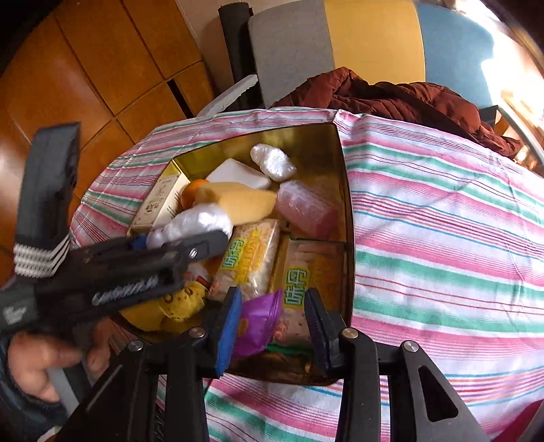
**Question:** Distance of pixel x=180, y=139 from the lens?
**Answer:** Close to 489mm.

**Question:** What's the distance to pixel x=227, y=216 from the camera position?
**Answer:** Pixel x=227, y=216 sits about 171mm away.

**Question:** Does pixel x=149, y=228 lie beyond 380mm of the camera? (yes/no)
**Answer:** no

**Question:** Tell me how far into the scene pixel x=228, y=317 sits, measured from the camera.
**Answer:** Close to 93mm.

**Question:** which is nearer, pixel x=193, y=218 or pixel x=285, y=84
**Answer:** Pixel x=193, y=218, by the look of it.

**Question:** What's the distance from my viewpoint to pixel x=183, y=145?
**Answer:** 458mm, roughly.

